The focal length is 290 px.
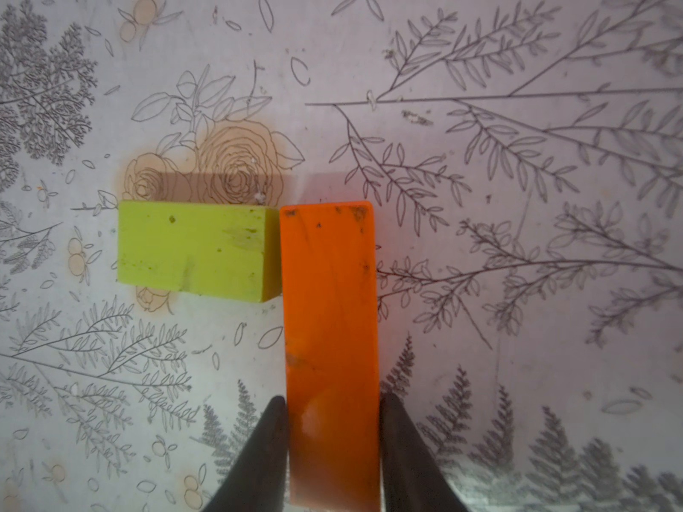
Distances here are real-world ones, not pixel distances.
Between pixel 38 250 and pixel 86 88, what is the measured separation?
76 mm

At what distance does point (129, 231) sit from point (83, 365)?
0.077 metres

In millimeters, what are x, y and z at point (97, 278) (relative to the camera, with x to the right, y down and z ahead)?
(-111, 9, 127)

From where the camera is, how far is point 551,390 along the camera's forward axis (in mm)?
89

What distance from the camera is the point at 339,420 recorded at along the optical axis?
3.35 inches

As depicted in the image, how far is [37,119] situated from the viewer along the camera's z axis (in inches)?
5.16

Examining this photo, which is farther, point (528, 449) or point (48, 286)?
point (48, 286)

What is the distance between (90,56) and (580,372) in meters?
0.217

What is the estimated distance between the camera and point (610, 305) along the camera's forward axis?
8.4 centimetres

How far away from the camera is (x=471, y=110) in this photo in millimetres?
89

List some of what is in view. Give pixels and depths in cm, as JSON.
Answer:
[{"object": "floral table", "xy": [548, 222], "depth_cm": 8.6}, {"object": "lime block", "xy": [194, 250], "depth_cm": 9.7}]

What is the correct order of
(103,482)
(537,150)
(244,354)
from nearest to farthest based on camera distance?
(537,150), (244,354), (103,482)

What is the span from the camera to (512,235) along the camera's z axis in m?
0.089

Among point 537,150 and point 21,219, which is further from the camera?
point 21,219

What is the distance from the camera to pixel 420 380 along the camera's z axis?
0.319 ft

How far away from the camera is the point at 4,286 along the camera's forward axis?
0.142 metres

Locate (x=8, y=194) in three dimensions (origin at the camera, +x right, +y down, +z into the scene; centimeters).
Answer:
(-16.7, -2.9, 13.8)

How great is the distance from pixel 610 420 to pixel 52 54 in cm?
25.2
